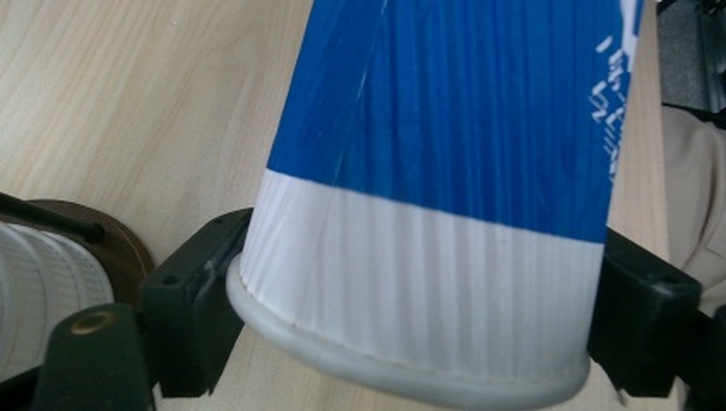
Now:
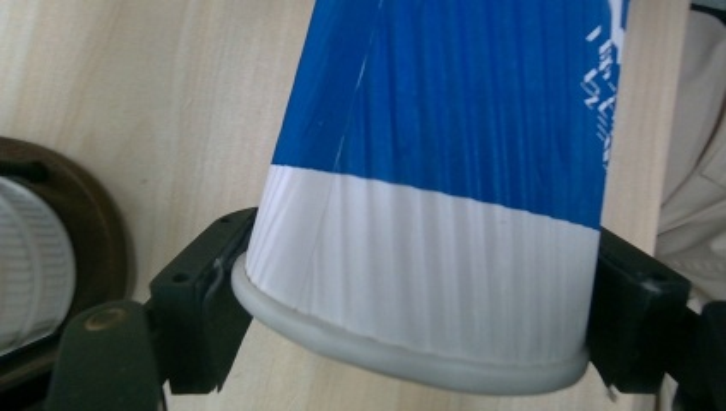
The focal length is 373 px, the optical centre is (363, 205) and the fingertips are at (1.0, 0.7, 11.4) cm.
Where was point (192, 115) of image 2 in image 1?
[234, 186]
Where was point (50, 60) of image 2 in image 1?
[119, 141]
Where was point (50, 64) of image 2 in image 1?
[119, 143]
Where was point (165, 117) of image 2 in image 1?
[210, 187]
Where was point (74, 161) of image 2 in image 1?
[126, 225]
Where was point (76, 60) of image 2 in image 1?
[140, 141]
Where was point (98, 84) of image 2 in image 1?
[156, 160]
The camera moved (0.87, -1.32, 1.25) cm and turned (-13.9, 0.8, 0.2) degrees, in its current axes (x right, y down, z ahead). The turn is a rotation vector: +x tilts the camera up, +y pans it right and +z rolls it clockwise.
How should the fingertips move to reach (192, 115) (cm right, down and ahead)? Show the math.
In image 1: (234, 186)
Lens distortion: small
With the camera's turn undone = (234, 186) rotated by (13.9, -0.8, -0.2) degrees = (222, 92)
Parallax in x = 222 - 192 = 30 px
Pixels from centre = 222 - 363 = -141 px
Depth = (focal length · move right - pixels from centre · move ahead) / parallax = (373 · 0.87 - (-141) · 1.25) / 30 = (324.51 - (-176.25)) / 30 = 500.76 / 30 = 16.7 cm
Right of the camera = (x - centre x) · depth / focal length = (192 - 363) · 16.7 / 373 = -7.7 cm
Down from the camera = (y - centre y) · depth / focal length = (115 - 205) · 16.7 / 373 = -4.0 cm
Offset = (right, down, depth) - fingertips = (-7.7, -4.0, 16.7) - (1.0, 0.7, 11.4) = (-8.7, -4.7, 5.3) cm
Would the fingertips close on that exact spot? no
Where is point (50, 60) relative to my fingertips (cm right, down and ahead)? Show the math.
In image 1: (119, 141)
Lens distortion: small
With the camera's turn undone = (119, 141) rotated by (13.9, -0.8, -0.2) degrees = (92, 42)
Parallax in x = 92 - 50 = 42 px
Pixels from centre = 92 - 363 = -271 px
Depth = (focal length · move right - pixels from centre · move ahead) / parallax = (373 · 0.87 - (-271) · 1.25) / 42 = (324.51 - (-338.75)) / 42 = 663.26 / 42 = 15.8 cm
Right of the camera ≈ -13.4 cm
Down from the camera ≈ -6.2 cm
Offset = (right, down, depth) - fingertips = (-13.4, -6.2, 15.8) - (1.0, 0.7, 11.4) = (-14.4, -6.9, 4.4) cm
Would the fingertips close on that exact spot? no
